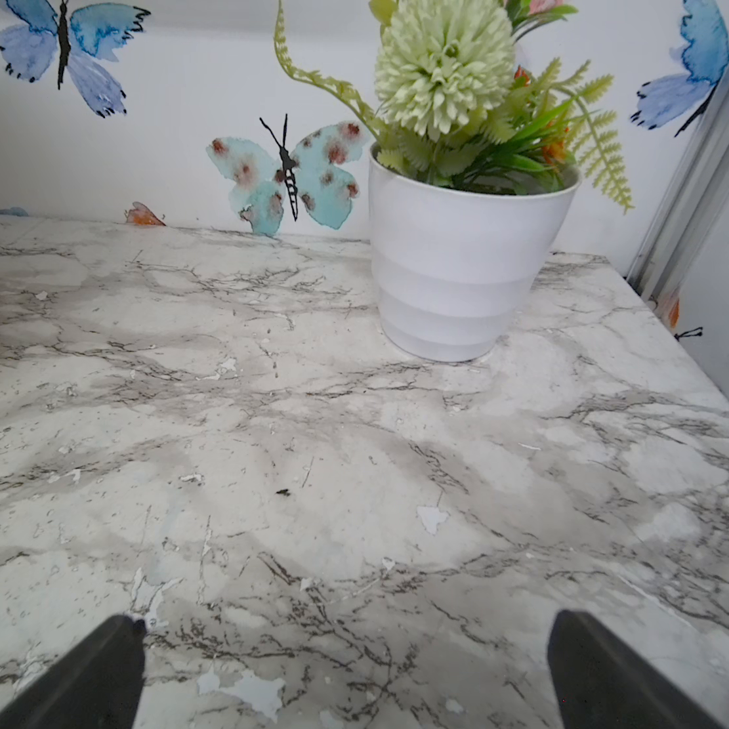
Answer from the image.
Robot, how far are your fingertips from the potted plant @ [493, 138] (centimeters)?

Close to 23.1 centimeters.

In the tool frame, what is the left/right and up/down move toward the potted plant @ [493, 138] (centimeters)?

Shift 7.9 centimeters right and 9.5 centimeters up.

